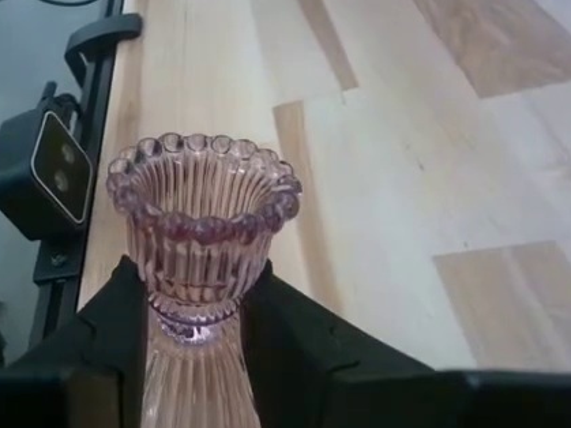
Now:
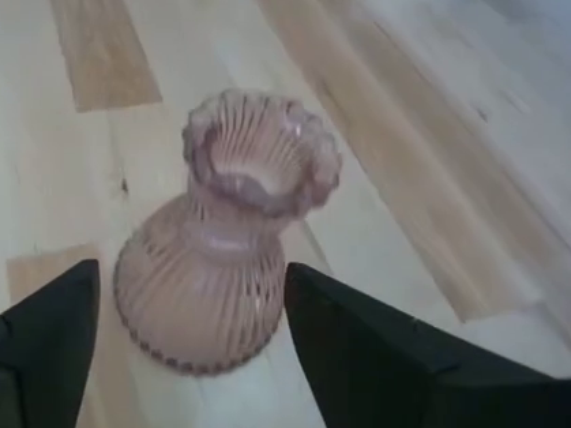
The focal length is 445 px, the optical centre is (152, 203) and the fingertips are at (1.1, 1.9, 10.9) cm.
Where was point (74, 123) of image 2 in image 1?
[479, 111]
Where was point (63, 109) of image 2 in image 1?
[460, 98]
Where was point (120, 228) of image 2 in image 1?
out of view
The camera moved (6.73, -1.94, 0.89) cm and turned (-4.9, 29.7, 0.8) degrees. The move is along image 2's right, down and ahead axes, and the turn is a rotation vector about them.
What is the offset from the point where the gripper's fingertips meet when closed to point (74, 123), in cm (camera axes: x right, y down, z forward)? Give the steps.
In image 1: (479, 111)
Lens distortion: small
Without the rotation = (479, 111) rotated by (4.9, -29.7, -0.8) degrees = (205, 89)
Parallax in x = 205 − 74 = 131 px
Pixels from centre = 205 − 152 = 53 px
Depth = (focal length × move right − pixels from centre × move ahead) ÷ parallax = (445 × 6.73 − 53 × 0.89) ÷ 131 = (2994.85 − 47.17) ÷ 131 = 2947.68 ÷ 131 = 22.5 cm
Right of the camera = (x − centre x) × depth ÷ focal length = (74 − 152) × 22.5 ÷ 445 = -3.9 cm
Down from the camera = (y − centre y) × depth ÷ focal length = (123 − 203) × 22.5 ÷ 445 = -4.0 cm
From the fingertips = (right, down, depth) − fingertips = (-3.9, -4.0, 22.5) − (1.1, 1.9, 10.9) = (-5.0, -5.9, 11.6) cm
Between the fingers? no
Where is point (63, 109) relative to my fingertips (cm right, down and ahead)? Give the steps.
In image 1: (460, 98)
Lens distortion: small
Without the rotation = (460, 98) rotated by (4.9, -29.7, -0.8) degrees = (192, 77)
Parallax in x = 192 − 63 = 129 px
Pixels from centre = 192 − 152 = 40 px
Depth = (focal length × move right − pixels from centre × move ahead) ÷ parallax = (445 × 6.73 − 40 × 0.89) ÷ 129 = (2994.85 − 35.6) ÷ 129 = 2959.25 ÷ 129 = 22.9 cm
Right of the camera = (x − centre x) × depth ÷ focal length = (63 − 152) × 22.9 ÷ 445 = -4.6 cm
Down from the camera = (y − centre y) × depth ÷ focal length = (109 − 203) × 22.9 ÷ 445 = -4.8 cm
From the fingertips = (right, down, depth) − fingertips = (-4.6, -4.8, 22.9) − (1.1, 1.9, 10.9) = (-5.7, -6.7, 12.0) cm
Between the fingers? no
